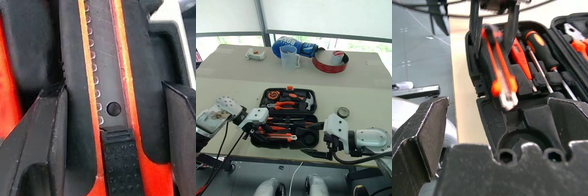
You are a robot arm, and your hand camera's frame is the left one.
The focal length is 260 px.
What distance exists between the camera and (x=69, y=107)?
94 mm

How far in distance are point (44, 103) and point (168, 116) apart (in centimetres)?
4.6

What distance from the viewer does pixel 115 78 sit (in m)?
0.11

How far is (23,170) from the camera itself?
0.203ft

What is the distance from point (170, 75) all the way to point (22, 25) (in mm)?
61

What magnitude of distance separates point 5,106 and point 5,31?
0.03m

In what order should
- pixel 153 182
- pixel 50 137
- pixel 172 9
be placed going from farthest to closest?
pixel 172 9
pixel 153 182
pixel 50 137

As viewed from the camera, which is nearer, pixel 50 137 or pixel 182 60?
pixel 50 137

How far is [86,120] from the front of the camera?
0.306ft

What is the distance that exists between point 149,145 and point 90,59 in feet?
0.13

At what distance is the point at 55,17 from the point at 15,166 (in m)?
0.07

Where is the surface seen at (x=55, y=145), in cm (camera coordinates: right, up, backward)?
(-1.2, -1.3, -7.2)

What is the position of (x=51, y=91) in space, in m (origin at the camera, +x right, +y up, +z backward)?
(-0.017, 0.002, -0.094)

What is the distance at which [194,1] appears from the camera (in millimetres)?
340

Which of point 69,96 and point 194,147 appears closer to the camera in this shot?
point 194,147

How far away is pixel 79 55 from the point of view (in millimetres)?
97

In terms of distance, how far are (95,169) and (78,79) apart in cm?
3.2

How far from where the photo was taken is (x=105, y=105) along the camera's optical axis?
0.340ft

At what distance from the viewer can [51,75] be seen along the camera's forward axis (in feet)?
0.33

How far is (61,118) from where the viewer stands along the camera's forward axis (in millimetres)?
89

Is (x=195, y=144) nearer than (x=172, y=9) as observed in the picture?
Yes

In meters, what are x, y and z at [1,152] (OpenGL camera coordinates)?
(-0.026, -0.015, -0.070)

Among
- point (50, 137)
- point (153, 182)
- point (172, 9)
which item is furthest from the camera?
point (172, 9)
